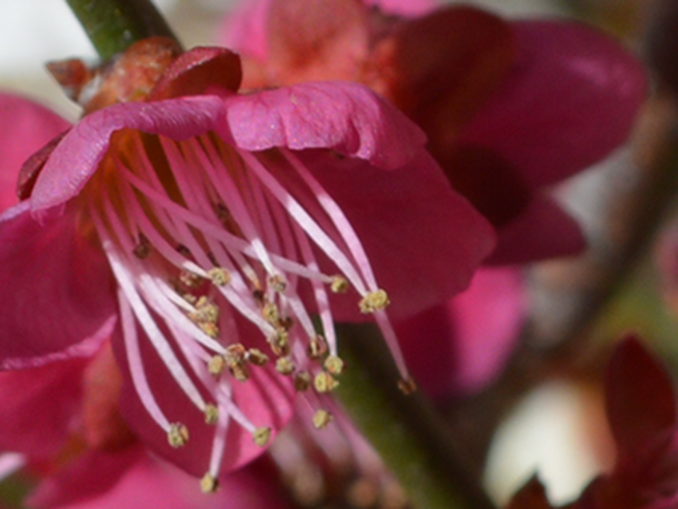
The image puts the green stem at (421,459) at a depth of 80 mm.
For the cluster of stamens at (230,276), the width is 12 mm.
